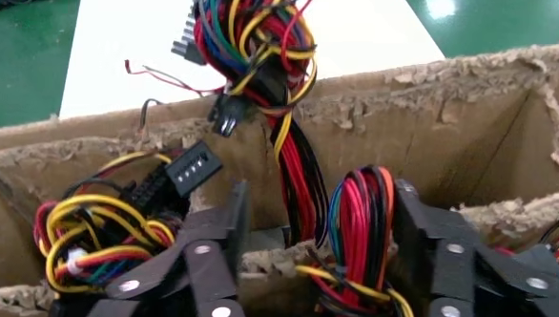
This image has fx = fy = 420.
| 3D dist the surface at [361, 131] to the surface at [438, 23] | 1.733 metres |
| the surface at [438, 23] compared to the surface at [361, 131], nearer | The surface at [361, 131] |
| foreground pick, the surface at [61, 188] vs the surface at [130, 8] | The surface at [61, 188] |
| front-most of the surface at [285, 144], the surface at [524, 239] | The surface at [524, 239] |
